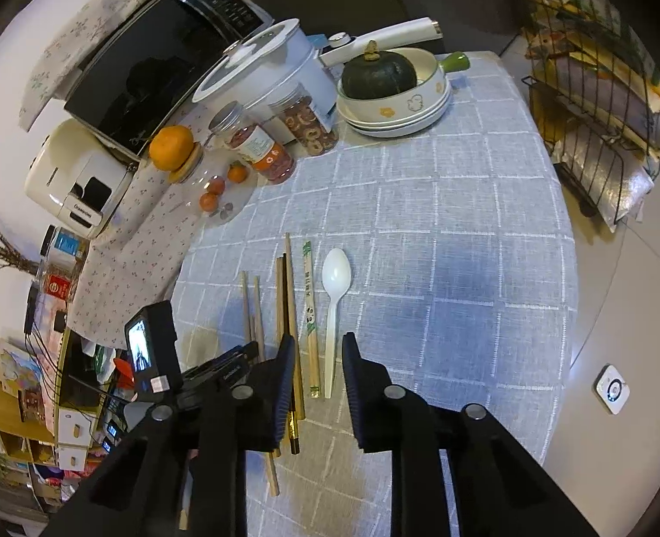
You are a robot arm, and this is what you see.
depth from camera for the white pot seen at [272, 68]
In cm, please.
=> About 30.1 cm
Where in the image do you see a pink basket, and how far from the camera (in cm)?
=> No pink basket in view
What's the camera depth reading for the spoon? In cm, please.
=> About 29.1 cm
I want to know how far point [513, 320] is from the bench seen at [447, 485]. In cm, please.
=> Bench not visible
